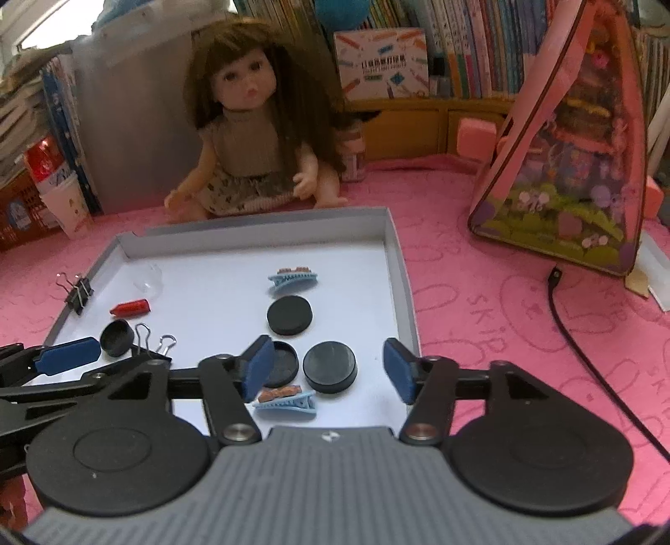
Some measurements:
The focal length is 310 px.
the blue hair clip at x=284, y=402 vs the pink house box at x=565, y=167 farther ... The pink house box.
the black puck at x=330, y=367 breadth ... 3.3 centimetres.
the black puck at x=330, y=367 depth value ... 18.5 centimetres.
estimated 3D distance, the pink house box at x=565, y=167 to the blue hair clip at x=284, y=402 ... 27.9 centimetres.
